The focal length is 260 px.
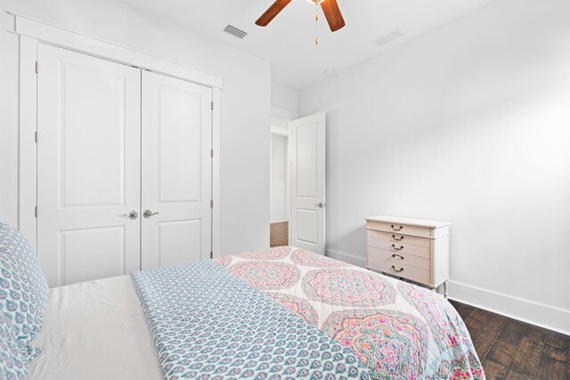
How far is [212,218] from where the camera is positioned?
2.90m

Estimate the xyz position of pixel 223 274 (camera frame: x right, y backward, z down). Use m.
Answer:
(-0.37, -1.53, 0.50)

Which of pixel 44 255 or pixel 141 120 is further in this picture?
pixel 141 120

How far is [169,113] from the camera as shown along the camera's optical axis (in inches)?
103

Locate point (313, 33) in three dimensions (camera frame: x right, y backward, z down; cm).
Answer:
(32, -282, -172)

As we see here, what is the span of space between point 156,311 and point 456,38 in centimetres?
342

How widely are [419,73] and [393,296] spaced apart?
2681 mm

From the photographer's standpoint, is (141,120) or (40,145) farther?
(141,120)

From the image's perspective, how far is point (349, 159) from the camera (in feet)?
12.0

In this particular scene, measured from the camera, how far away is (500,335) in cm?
200

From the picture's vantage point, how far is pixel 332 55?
329cm

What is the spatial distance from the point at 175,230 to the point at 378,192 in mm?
2465

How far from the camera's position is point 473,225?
2.52 m

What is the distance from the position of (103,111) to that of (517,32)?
371 centimetres

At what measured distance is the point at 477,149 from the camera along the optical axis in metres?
2.48

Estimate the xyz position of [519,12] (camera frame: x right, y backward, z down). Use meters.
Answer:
(2.05, -2.24, -1.55)

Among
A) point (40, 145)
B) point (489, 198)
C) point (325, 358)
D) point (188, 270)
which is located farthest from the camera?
point (489, 198)

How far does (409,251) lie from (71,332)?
262 centimetres

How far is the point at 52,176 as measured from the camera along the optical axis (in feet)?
6.71

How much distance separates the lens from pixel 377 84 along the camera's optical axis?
3.32 metres

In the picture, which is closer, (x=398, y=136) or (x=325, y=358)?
(x=325, y=358)

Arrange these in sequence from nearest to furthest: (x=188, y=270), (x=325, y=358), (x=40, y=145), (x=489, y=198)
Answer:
(x=325, y=358), (x=188, y=270), (x=40, y=145), (x=489, y=198)

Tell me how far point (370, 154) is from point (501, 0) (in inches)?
72.4
